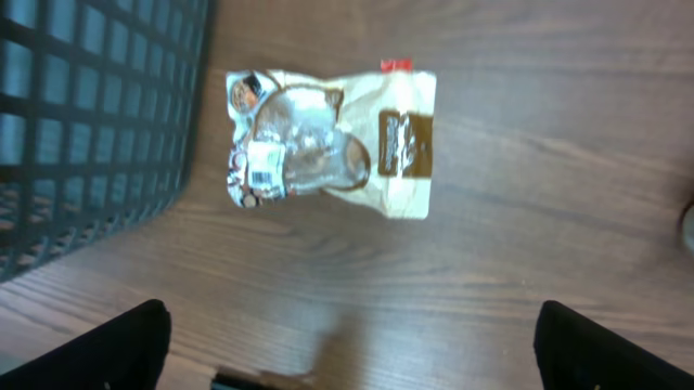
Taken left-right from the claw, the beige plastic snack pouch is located 1.6 cm left.
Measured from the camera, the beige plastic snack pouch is 37.8 cm away.
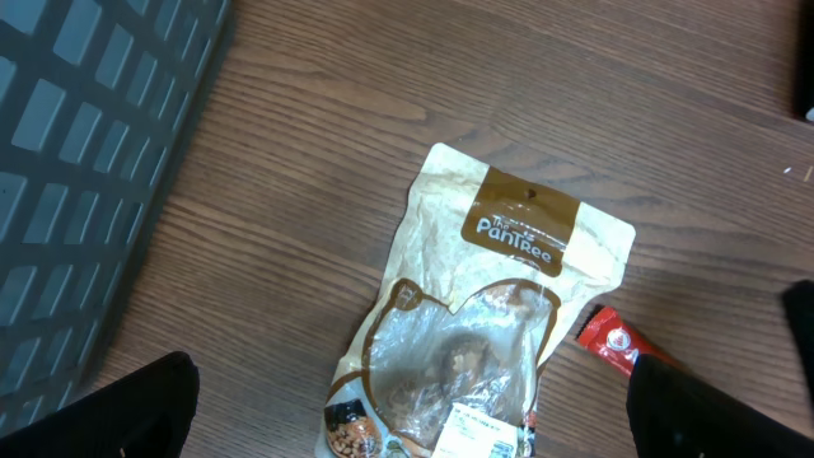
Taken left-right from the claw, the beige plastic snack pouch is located 6.4 cm right.
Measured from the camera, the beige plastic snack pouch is 26.8 cm away.
